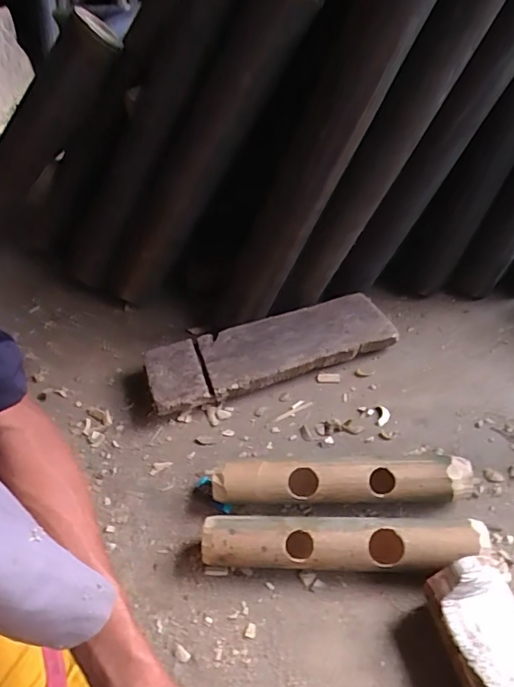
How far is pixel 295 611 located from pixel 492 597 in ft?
0.575

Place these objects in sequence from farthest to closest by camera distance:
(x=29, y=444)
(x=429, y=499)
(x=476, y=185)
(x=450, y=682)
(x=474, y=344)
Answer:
(x=474, y=344)
(x=476, y=185)
(x=429, y=499)
(x=450, y=682)
(x=29, y=444)

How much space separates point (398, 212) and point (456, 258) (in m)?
0.125

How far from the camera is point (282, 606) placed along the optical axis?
46.2 cm

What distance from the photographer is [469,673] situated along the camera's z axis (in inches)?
14.66

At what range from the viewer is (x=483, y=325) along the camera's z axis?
699 mm

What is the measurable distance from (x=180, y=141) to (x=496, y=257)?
0.473m

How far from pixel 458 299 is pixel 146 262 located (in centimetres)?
50.9

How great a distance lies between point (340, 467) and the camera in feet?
1.671

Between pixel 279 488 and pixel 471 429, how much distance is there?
25.4 cm

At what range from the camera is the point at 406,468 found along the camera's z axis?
50.3cm

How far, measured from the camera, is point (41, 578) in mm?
235

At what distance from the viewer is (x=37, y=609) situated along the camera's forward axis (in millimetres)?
233

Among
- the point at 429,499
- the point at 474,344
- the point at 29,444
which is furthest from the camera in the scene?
the point at 474,344

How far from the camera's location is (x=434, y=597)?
1.342 ft

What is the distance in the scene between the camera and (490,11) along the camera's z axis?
0.409m

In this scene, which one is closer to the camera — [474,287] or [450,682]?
[450,682]

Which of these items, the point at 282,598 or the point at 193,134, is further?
the point at 193,134

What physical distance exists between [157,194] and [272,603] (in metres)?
0.600

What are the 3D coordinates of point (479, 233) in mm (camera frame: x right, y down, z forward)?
(309, -152, 675)

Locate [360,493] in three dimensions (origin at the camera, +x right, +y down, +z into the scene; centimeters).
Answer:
(10.8, 15.7, 50.6)

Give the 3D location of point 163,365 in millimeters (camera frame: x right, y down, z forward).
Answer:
(-124, 30, 644)

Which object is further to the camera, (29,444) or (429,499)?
(429,499)
